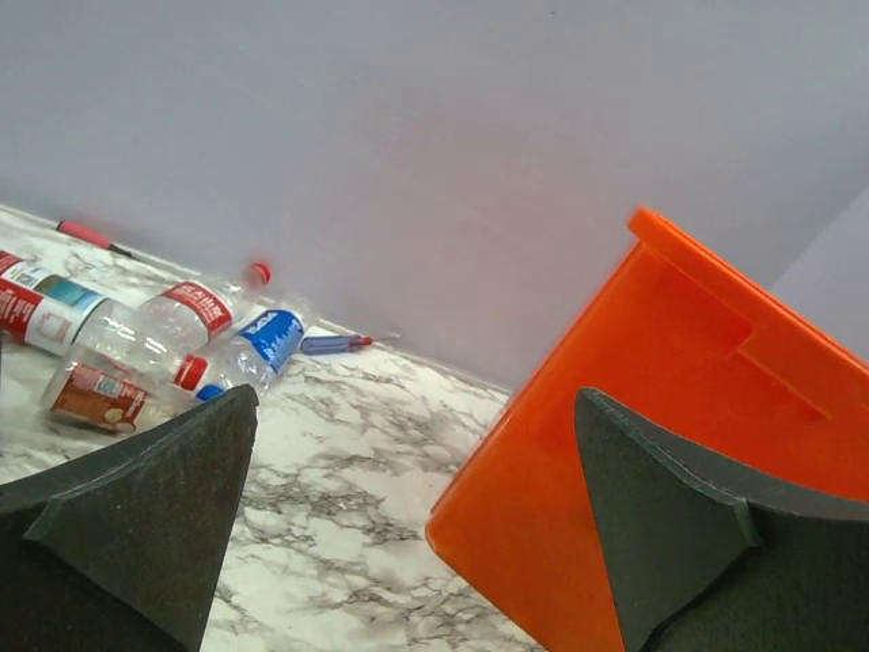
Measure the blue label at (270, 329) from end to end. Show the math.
True size ~ 5.4 cm
Endpoints: (258, 318), (292, 351)
Size in the image = sqrt((292 - 258)**2 + (351 - 318)**2) = 47 px
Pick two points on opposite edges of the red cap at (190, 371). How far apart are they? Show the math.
True size ~ 3.1 cm
Endpoints: (183, 387), (198, 357)
Size in the image = sqrt((198 - 183)**2 + (387 - 357)**2) = 34 px
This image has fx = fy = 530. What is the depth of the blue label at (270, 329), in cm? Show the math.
Distance from the camera = focal length * true size / size in the image = 530 * 5.4 / 47 = 60.9 cm
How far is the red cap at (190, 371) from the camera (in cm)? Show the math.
Distance from the camera = focal length * true size / size in the image = 530 * 3.1 / 34 = 48.3 cm
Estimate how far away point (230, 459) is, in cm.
13.0
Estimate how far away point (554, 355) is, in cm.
47.0
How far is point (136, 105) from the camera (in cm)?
58.4
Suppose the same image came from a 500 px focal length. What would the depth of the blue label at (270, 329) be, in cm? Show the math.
Distance from the camera = focal length * true size / size in the image = 500 * 5.4 / 47 = 57.4 cm
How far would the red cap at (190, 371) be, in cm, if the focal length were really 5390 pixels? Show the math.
Distance from the camera = focal length * true size / size in the image = 5390 * 3.1 / 34 = 491.4 cm
